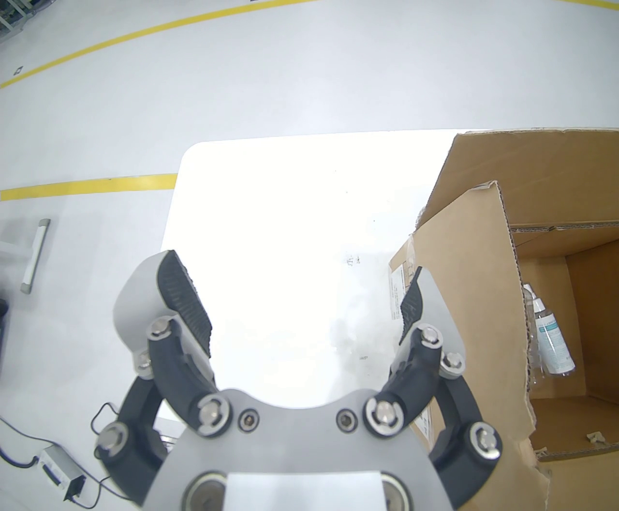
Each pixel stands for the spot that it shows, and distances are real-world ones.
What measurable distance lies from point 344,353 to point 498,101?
5.185 feet

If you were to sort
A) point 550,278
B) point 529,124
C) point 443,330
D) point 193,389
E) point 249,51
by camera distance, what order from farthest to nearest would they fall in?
point 249,51
point 529,124
point 550,278
point 443,330
point 193,389

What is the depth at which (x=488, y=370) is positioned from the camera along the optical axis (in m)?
0.137

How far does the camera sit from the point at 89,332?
1.180m

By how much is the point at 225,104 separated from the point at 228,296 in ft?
4.628

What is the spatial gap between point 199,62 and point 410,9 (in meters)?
1.446

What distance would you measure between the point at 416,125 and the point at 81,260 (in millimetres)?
2026

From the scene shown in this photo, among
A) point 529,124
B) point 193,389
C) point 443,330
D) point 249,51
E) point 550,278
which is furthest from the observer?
point 249,51

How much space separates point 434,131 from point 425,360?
0.530m

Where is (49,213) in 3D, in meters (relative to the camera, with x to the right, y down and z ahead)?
(-1.683, -0.300, 1.424)

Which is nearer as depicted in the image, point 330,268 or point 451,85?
point 330,268

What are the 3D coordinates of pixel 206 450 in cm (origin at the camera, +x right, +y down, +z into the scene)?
(-2.3, 4.7, 5.4)

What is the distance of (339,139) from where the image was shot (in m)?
0.489

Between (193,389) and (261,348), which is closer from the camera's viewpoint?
(193,389)

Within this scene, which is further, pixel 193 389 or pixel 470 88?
pixel 470 88

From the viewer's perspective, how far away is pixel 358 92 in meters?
1.265

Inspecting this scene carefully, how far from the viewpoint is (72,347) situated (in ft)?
3.833

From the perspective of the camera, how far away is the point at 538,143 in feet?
0.521

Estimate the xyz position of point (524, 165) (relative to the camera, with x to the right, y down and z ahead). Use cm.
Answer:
(18.2, -7.6, 17.6)

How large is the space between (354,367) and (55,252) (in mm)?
1899

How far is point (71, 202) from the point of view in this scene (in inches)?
55.38

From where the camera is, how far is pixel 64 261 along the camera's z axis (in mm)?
1317

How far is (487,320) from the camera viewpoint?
0.464 ft
